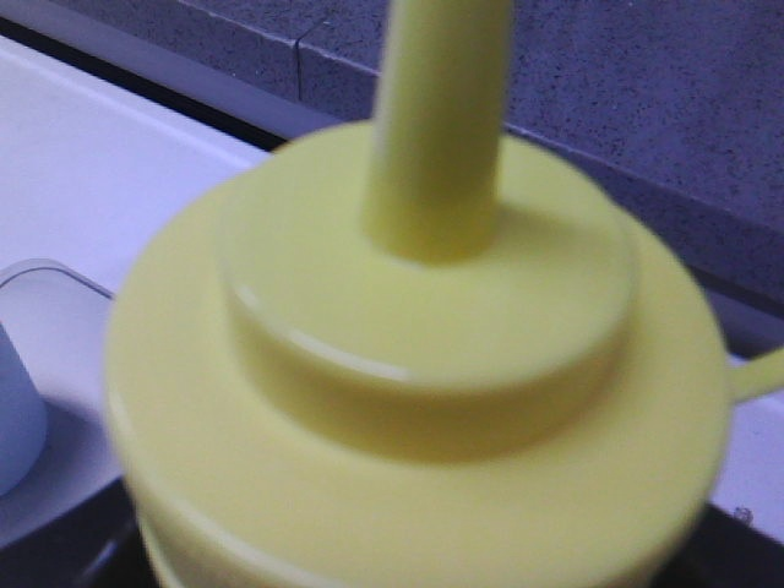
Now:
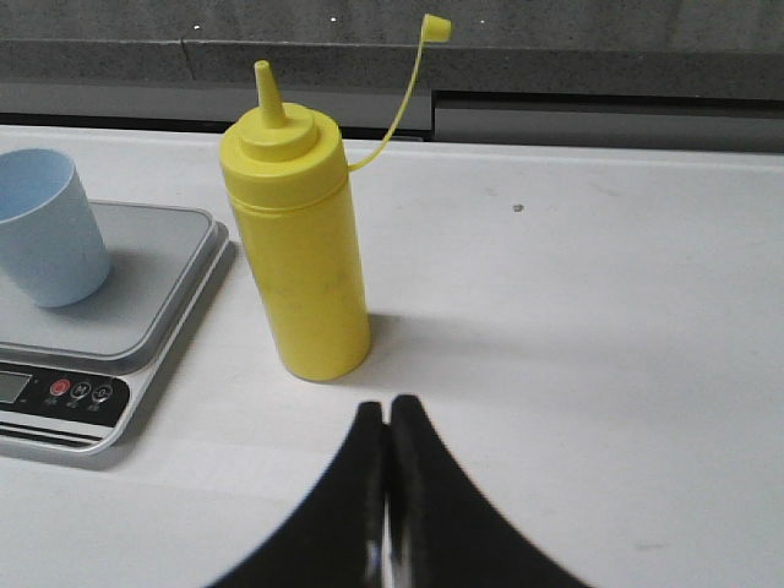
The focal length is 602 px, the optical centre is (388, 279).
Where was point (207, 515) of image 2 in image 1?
out of view
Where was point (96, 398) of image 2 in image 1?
out of view
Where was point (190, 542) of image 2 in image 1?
out of view
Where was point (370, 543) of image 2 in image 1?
on the gripper
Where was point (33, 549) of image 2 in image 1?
out of view
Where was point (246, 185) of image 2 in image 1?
out of view
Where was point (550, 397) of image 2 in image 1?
out of view
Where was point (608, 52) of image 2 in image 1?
out of view
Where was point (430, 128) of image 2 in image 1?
hidden
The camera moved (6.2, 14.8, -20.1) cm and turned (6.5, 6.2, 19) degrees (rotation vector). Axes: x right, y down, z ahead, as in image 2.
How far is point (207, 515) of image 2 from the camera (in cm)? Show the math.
Same point in image 1: out of view, so can't triangulate
Depth by eye ≈ 33.5 cm
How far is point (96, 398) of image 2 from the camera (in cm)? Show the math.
Same point in image 1: out of view, so can't triangulate
Depth by eye ≈ 37.1 cm
